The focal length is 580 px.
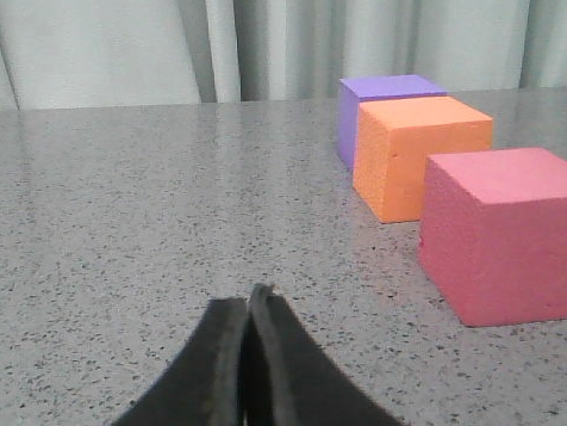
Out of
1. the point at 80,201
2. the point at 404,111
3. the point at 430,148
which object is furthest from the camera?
the point at 80,201

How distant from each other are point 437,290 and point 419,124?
99 mm

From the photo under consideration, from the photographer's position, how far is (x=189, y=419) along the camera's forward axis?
73 millimetres

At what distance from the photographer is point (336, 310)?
27.3 cm

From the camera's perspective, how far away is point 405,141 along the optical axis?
13.21 inches

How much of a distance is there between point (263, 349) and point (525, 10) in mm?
633

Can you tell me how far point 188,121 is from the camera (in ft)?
1.845

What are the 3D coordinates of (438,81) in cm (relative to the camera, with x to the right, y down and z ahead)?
(17.3, -14.7, 66.7)

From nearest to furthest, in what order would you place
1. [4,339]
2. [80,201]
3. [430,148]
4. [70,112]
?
[4,339] → [430,148] → [80,201] → [70,112]

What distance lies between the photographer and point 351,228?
1.150 ft

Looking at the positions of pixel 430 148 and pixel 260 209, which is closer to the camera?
pixel 430 148

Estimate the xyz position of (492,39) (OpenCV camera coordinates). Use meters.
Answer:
(0.221, -0.184, 0.638)

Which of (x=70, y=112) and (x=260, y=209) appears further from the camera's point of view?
(x=70, y=112)

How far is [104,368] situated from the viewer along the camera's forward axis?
237mm

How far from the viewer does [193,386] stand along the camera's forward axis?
8.3cm

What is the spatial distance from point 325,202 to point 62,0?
0.380 metres

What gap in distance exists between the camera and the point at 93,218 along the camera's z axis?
36.6cm

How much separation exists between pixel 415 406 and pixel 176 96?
1.575 ft

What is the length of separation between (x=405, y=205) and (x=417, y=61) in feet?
1.224

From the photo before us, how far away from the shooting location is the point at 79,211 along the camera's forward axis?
0.375 metres

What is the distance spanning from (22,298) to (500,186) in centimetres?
22.8

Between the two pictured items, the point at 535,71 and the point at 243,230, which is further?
the point at 535,71

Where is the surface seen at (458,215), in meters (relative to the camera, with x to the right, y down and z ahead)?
(0.075, 0.001, 0.259)
